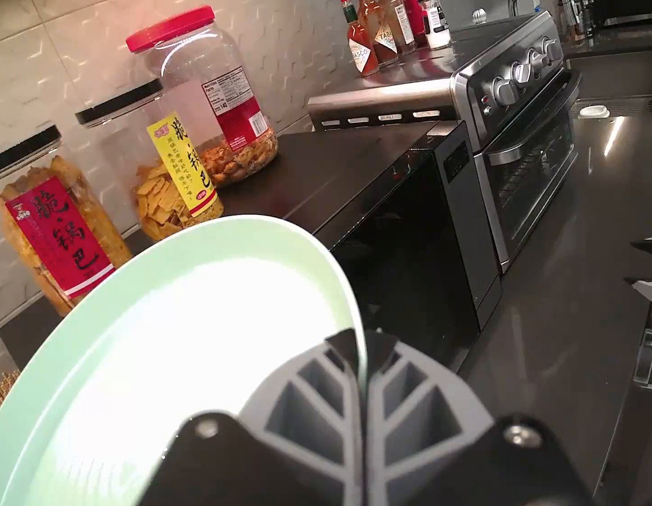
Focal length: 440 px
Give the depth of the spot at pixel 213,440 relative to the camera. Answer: Maybe 8 cm.
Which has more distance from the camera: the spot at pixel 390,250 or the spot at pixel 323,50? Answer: The spot at pixel 323,50 is farther.
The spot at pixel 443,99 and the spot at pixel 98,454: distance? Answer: About 53 cm.
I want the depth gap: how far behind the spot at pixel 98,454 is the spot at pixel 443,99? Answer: Something like 38 cm.
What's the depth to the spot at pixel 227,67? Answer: About 56 cm from the camera.
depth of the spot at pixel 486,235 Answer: I'd say 60 cm.
